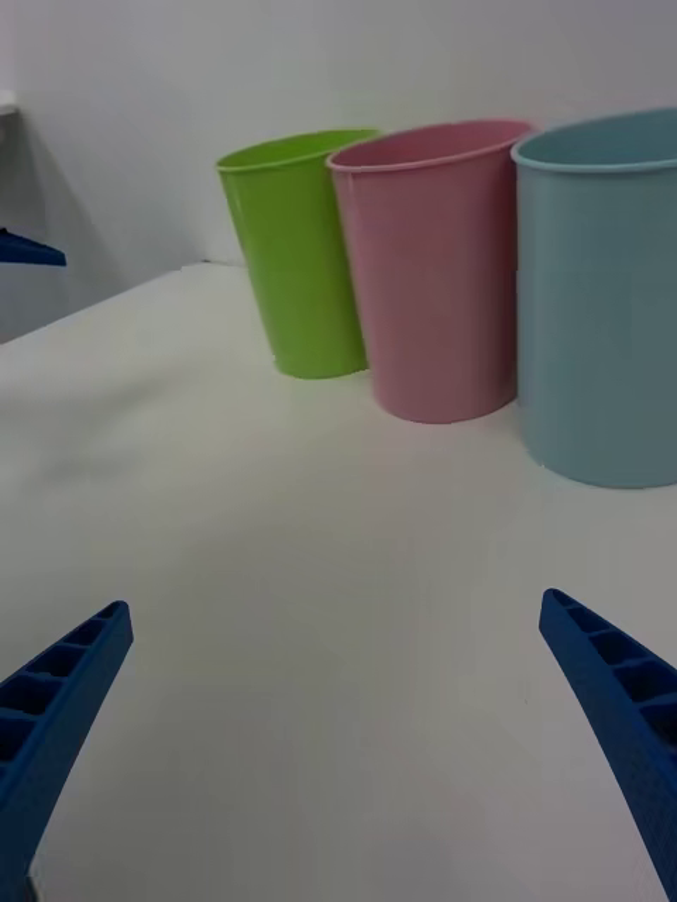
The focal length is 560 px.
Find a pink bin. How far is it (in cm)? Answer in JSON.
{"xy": [430, 243], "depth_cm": 41.0}
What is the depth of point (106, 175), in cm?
115.7
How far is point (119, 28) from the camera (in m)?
0.87
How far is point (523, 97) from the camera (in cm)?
50.3
